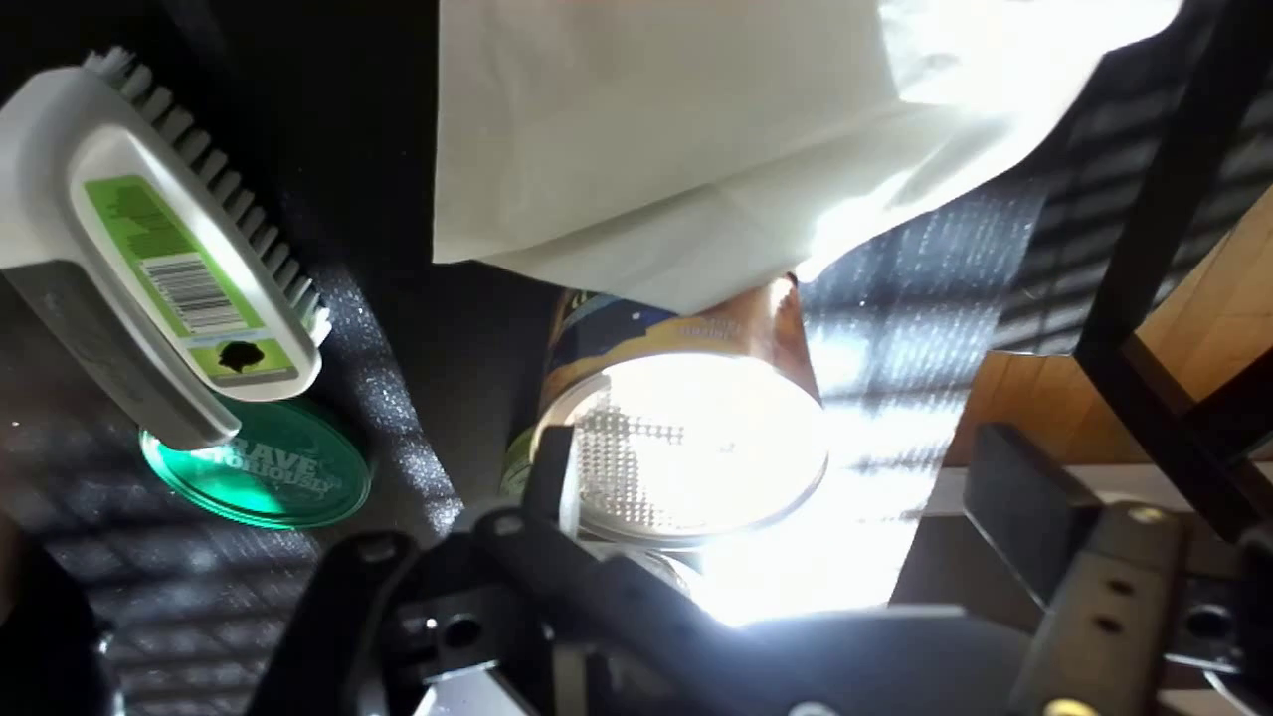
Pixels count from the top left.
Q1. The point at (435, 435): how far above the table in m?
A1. Its height is 0.000 m.

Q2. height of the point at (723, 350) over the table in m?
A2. Its height is 0.057 m.

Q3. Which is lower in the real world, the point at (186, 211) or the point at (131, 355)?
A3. The point at (186, 211) is lower.

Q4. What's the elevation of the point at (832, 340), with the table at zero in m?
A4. Its height is 0.000 m.

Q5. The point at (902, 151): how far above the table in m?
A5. It's 0.018 m up.

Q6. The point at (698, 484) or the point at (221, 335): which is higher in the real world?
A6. The point at (698, 484) is higher.

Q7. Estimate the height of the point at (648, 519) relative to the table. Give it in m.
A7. Its height is 0.063 m.

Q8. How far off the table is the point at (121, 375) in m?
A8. It's 0.066 m up.

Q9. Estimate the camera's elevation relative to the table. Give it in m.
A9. The camera is at 0.196 m.

